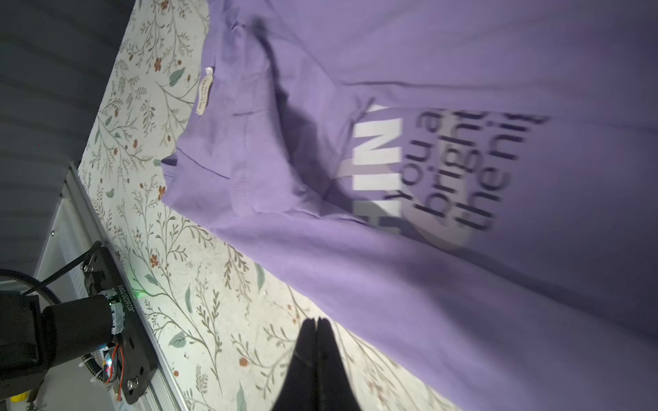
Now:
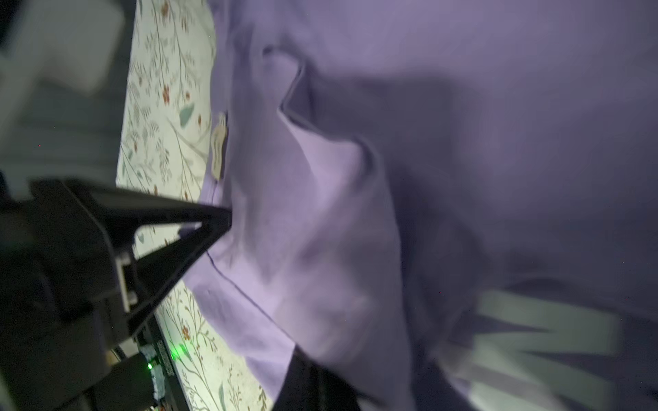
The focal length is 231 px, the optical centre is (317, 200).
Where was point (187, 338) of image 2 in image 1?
[155, 264]
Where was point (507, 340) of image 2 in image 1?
[367, 148]
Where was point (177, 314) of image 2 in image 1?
[145, 248]
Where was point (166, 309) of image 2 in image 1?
[133, 249]
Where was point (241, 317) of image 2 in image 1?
[216, 199]
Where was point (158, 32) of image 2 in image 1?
[155, 19]
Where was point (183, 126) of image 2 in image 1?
[172, 85]
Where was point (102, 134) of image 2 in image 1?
[77, 106]
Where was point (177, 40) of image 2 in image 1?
[174, 24]
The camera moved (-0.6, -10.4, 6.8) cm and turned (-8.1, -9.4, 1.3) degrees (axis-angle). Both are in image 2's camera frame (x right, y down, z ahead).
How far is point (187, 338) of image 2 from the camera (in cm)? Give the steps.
In image 1: (155, 264)
Lens distortion: small, but non-square pixels can throw off triangulation
Depth by eye ~ 24.7 cm
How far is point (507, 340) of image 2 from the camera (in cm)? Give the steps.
In image 1: (367, 148)
Lens distortion: small, but non-square pixels can throw off triangulation
Depth by eye ~ 8.1 cm
